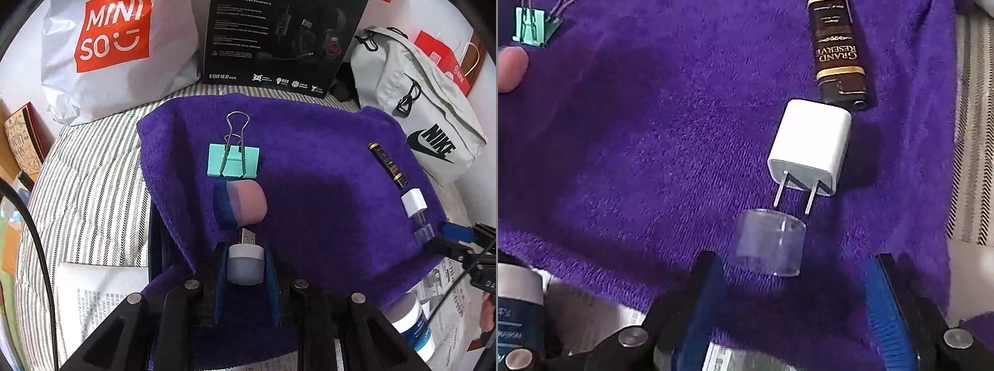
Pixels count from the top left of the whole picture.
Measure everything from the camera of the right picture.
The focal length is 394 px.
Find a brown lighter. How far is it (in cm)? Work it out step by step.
Location: (837, 52)
Edge pixels: (813, 57), (860, 48)
Apparent size = √((860 - 813)² + (57 - 48)²) = 48 px
Physical size ≈ 2.4 cm
Distance from the camera = focal length × physical size / apparent size = 394 × 2.4 / 48 = 19.7 cm
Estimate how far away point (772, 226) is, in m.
0.137
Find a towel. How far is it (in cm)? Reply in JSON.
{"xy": [660, 112], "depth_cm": 19.2}
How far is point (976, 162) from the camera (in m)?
0.174
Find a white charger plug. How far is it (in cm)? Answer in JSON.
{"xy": [811, 148], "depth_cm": 14.8}
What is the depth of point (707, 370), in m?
0.141
